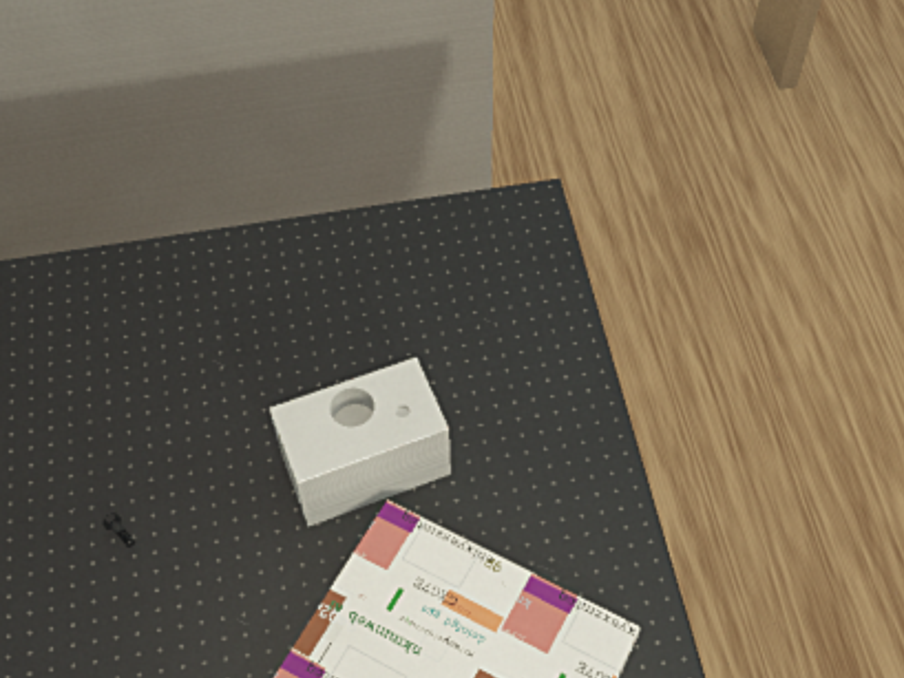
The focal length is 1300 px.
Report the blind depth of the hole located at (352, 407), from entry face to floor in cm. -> 2.0
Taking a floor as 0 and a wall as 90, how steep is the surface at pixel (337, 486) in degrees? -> 90
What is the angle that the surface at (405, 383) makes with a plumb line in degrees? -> 90
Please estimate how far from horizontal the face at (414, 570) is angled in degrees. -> 0
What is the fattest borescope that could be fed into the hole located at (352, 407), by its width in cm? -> 2.7
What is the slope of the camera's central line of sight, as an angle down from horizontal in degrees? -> 57
